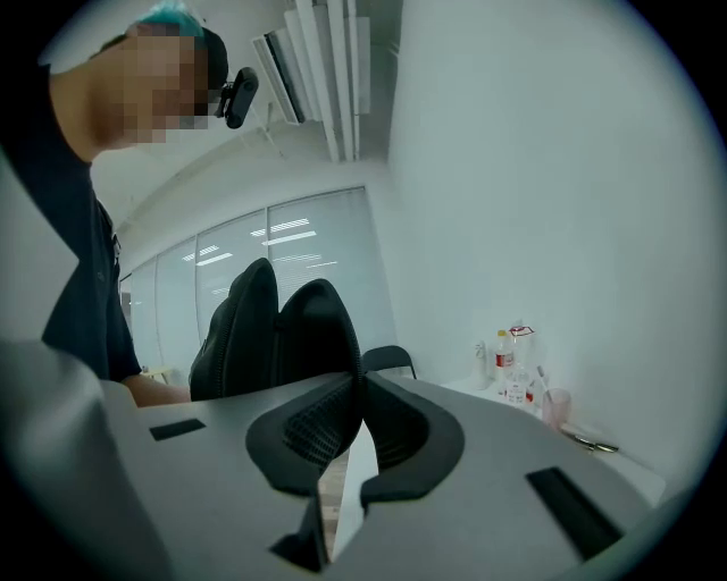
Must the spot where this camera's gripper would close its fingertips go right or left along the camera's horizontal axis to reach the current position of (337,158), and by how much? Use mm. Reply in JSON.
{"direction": "left", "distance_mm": 249}

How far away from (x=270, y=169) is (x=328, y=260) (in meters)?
1.497

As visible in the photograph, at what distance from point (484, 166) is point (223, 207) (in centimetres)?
264.8

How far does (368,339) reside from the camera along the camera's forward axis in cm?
153.8

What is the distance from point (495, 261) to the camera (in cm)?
51.2

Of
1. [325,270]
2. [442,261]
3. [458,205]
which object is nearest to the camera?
[458,205]

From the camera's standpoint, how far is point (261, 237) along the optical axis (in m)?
1.710

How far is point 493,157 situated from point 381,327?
4.653 ft

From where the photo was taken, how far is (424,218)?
1078 mm

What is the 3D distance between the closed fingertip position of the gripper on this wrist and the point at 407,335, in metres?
1.490

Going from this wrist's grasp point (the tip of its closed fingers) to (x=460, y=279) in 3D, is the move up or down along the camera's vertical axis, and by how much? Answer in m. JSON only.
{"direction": "up", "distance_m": 0.092}

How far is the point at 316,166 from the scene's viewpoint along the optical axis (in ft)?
5.773

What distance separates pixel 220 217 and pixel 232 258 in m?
0.639

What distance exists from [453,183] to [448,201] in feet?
0.331

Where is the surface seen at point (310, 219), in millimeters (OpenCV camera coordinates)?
(-521, -719, 1702)

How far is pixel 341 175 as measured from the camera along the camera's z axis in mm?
1730

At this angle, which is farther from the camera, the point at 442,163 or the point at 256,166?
the point at 256,166

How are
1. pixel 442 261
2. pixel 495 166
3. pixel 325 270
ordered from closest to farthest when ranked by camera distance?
pixel 495 166
pixel 442 261
pixel 325 270

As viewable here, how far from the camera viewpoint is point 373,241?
64.43 inches

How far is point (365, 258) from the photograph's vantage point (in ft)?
5.318

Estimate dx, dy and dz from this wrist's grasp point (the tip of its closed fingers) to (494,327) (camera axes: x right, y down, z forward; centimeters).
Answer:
(52.3, 10.0, 44.6)

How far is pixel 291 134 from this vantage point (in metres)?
1.816

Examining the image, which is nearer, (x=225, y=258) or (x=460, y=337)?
(x=460, y=337)

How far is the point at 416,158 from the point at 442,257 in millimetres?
710

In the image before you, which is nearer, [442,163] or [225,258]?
[442,163]

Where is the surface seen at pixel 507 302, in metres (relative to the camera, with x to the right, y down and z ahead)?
(0.500, 0.050, 0.479)

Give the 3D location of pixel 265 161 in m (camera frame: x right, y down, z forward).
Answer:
(-1.258, -1.674, 1.802)
